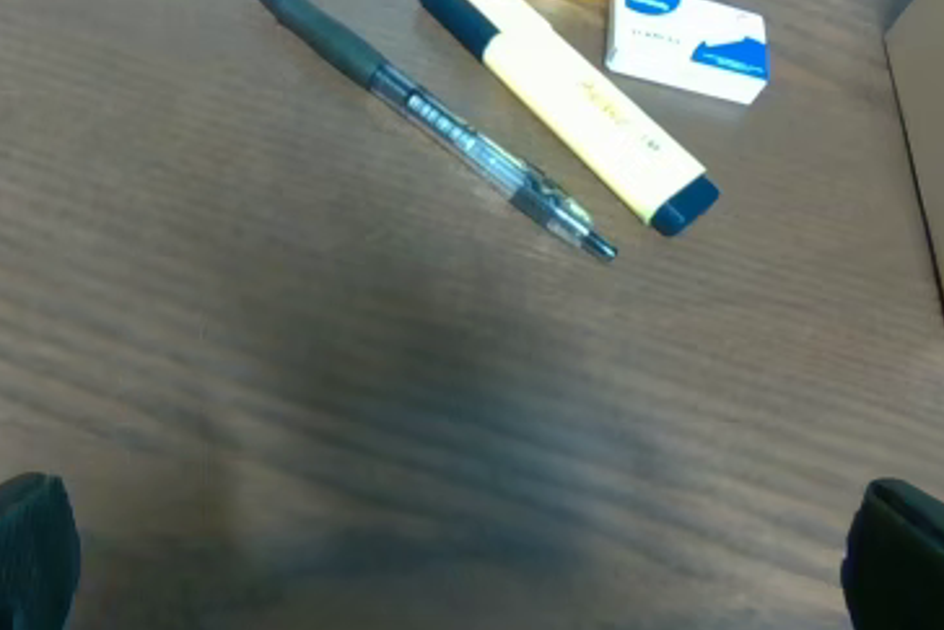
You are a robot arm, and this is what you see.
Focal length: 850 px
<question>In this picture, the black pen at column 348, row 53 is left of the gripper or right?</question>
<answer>left</answer>
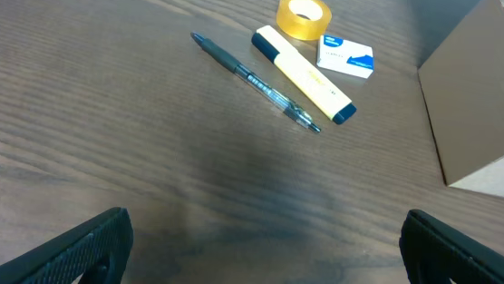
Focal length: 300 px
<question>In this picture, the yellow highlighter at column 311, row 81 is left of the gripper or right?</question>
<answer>right</answer>
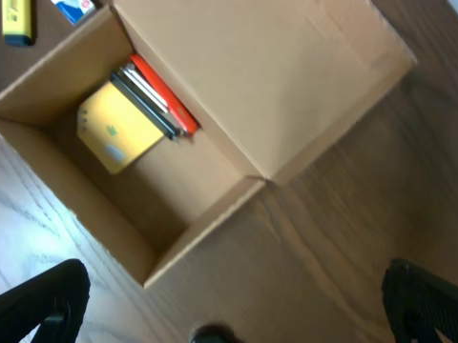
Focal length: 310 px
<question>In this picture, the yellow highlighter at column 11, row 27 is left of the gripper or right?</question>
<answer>left</answer>
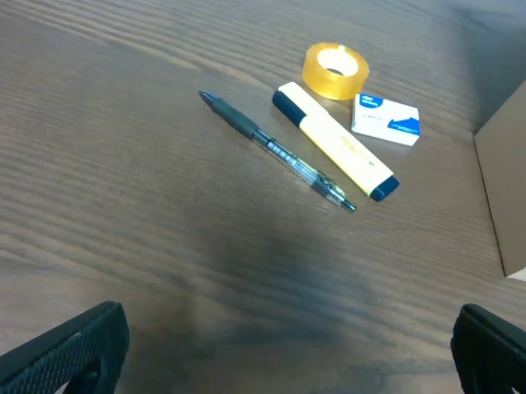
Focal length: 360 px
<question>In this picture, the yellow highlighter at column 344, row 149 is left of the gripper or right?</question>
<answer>right</answer>
